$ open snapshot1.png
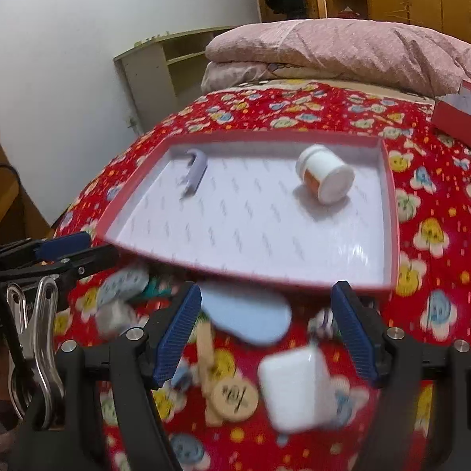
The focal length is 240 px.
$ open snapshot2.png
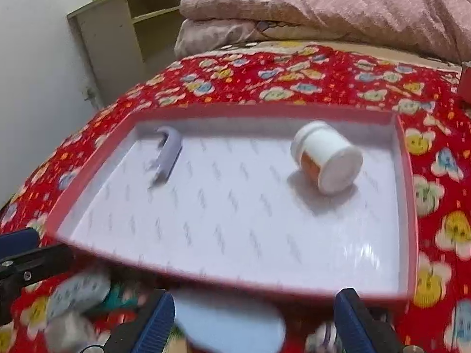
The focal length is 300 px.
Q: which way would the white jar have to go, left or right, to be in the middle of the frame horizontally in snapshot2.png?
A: left
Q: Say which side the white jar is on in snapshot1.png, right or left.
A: right
